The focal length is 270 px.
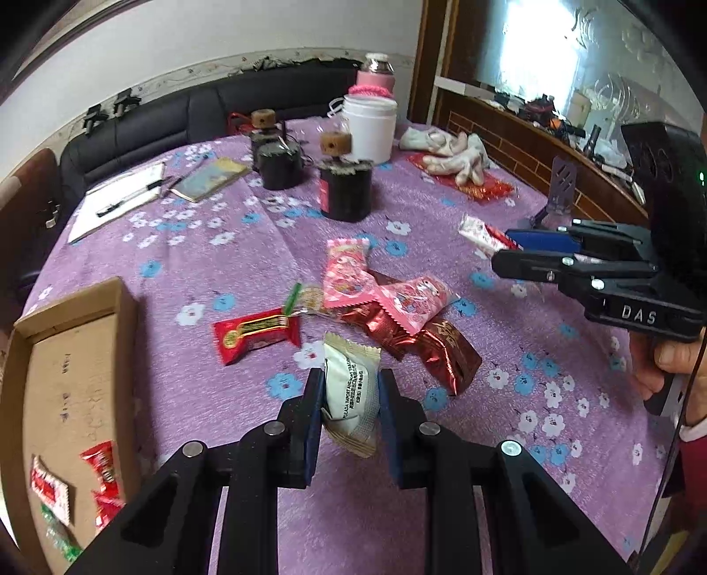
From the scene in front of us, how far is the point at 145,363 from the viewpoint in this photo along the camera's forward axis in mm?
171

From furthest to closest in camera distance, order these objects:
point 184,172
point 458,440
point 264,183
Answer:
1. point 184,172
2. point 264,183
3. point 458,440

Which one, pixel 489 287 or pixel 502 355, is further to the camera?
pixel 489 287

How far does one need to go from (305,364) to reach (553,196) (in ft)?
1.211

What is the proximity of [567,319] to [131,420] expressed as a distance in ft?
1.376

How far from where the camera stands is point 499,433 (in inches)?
6.35

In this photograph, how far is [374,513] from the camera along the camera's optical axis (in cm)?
12.9

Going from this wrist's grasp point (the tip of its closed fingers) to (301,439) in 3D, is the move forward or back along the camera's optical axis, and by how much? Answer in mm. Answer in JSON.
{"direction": "back", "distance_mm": 54}

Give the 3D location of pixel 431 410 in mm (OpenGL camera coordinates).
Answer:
(57, -73, -173)

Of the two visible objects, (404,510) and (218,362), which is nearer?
(404,510)

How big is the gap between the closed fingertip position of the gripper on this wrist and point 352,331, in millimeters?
78

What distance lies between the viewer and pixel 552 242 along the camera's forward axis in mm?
148

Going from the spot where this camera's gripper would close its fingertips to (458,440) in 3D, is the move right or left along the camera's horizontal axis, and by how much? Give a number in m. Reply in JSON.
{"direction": "right", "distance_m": 0.034}

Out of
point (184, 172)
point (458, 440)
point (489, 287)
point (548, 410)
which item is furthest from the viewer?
point (184, 172)

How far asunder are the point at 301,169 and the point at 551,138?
2.974ft

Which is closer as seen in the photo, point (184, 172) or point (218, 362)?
point (218, 362)

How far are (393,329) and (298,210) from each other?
18.5cm

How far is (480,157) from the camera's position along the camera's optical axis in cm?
36.7

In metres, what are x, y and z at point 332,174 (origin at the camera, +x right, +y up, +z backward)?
(-0.017, 0.130, -0.250)

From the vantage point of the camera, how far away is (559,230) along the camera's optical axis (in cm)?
14.5

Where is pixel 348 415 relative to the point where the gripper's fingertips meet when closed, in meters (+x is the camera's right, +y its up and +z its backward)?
(0.000, -0.014, 0.019)

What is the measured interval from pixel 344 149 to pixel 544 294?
270 millimetres

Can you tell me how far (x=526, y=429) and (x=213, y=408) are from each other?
0.233m

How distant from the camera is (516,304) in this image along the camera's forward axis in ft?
0.780

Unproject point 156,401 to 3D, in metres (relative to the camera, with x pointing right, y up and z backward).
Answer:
(-0.143, -0.072, -0.154)

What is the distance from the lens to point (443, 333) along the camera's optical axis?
0.588 feet

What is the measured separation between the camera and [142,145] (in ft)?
2.718
